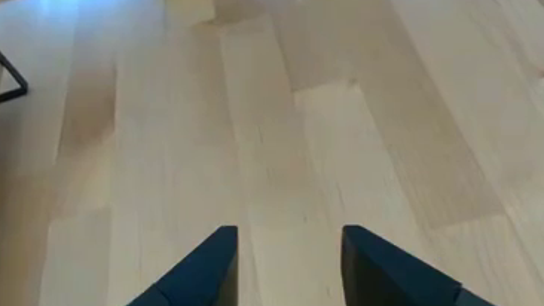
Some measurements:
the spot at pixel <235, 43> or the spot at pixel <205, 262> in front: The spot at pixel <205, 262>
estimated depth of the spot at pixel <185, 69>: 39 cm
the spot at pixel <136, 225> distance to camera: 31 cm
